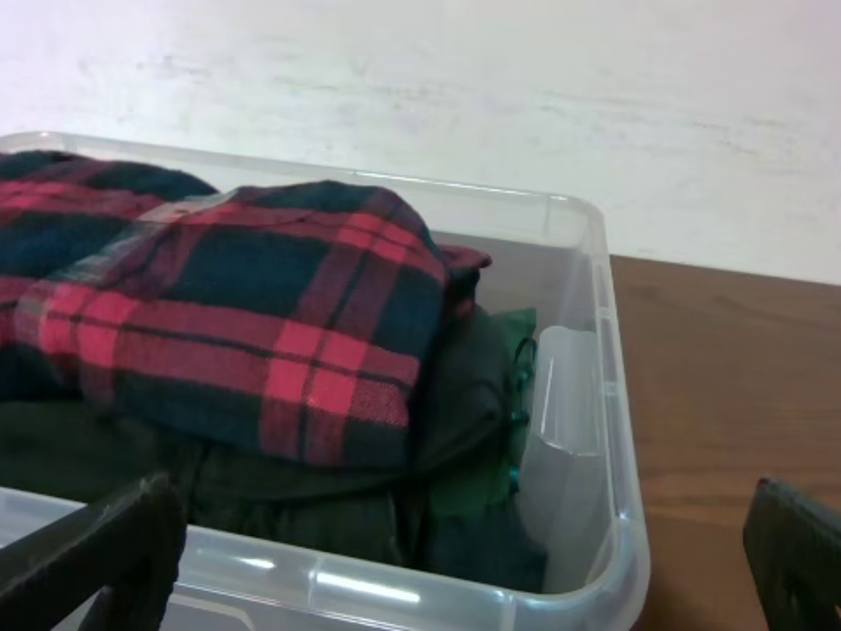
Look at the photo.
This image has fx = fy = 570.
**Measured only along the gripper's pointing direction, how far away from the fingertips is the plaid cloth at pixel 27,209? Use a full sentence.**
Measured along the approach axis, the fingertips are short of the plaid cloth at pixel 27,209 by 15.0 cm.

**Estimate the sideways and vertical offset of the plaid cloth at pixel 27,209 from the gripper's line of sight. Use a full sentence.**
In the wrist camera view, aligning the jaws with the plaid cloth at pixel 27,209 takes a move of 17.7 cm to the left and 1.5 cm up.

**What does the arm have to do, in the gripper's frame, to bring its fingertips to the container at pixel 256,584? Use a full sentence.**
My fingers reach the container once I move 4.5 cm to the left, 3.2 cm down and 1.4 cm forward.

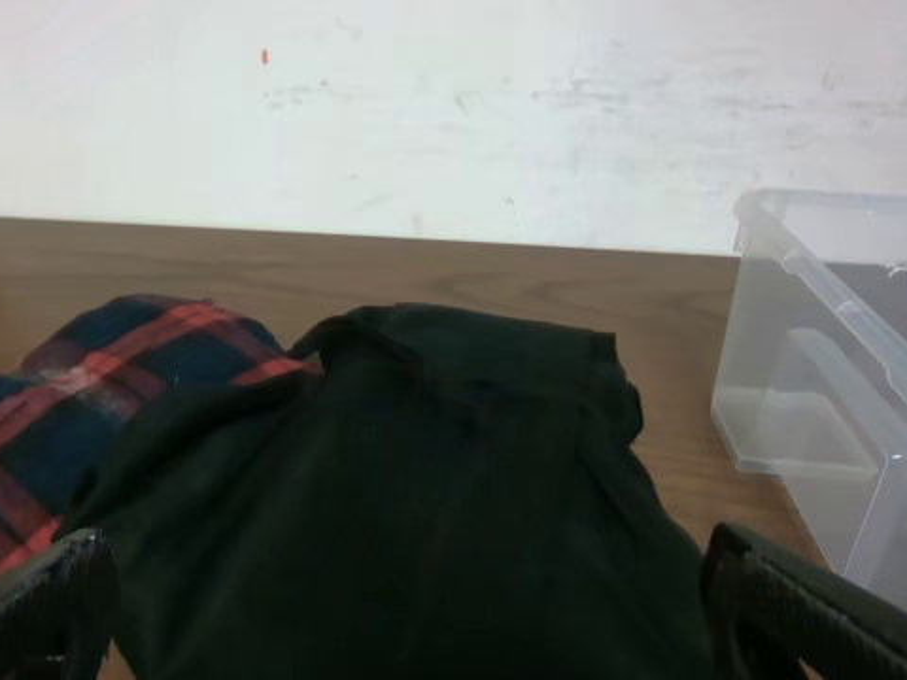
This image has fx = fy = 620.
**Measured only along the gripper's pointing direction, how far away from the fingertips is the black garment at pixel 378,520? Use a full sentence.**
Measured along the approach axis, the fingertips are short of the black garment by 12.9 cm.

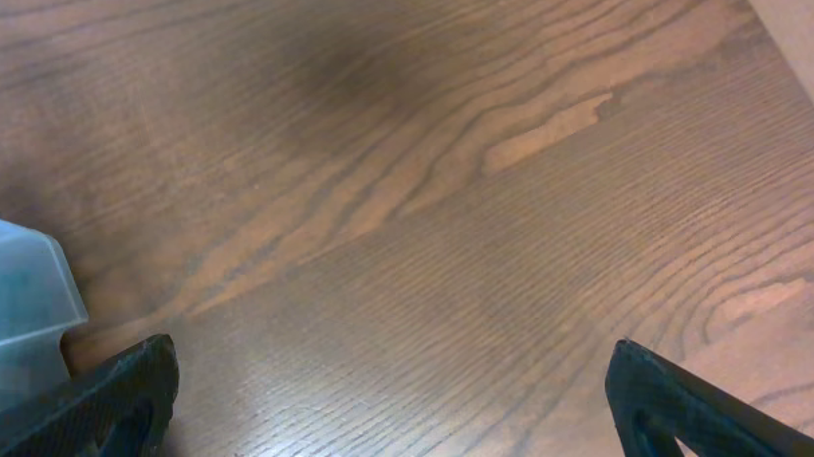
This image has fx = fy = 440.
**Measured only along the gripper's pointing direction, how far away from the fingertips is the container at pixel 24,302? Use a full sentence.**
Measured along the approach axis, the fingertips are short of the container by 12.1 cm.

